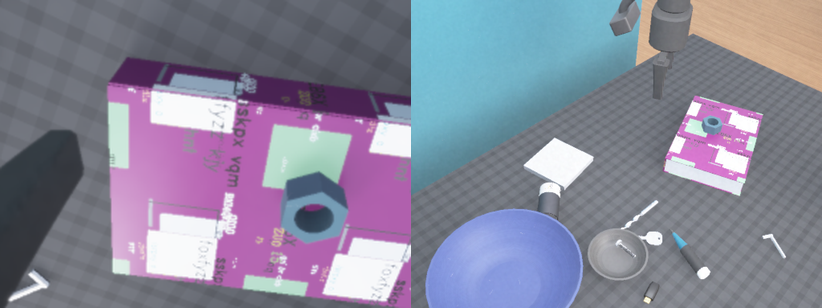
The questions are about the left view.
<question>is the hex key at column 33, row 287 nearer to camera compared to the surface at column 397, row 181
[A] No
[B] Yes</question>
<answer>A</answer>
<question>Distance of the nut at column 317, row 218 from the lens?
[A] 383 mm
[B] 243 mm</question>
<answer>B</answer>
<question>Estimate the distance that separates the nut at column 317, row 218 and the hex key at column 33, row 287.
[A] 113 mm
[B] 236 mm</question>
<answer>B</answer>
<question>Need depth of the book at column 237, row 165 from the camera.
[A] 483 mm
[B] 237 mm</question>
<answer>B</answer>
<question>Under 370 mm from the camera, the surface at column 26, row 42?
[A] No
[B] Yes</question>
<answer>B</answer>
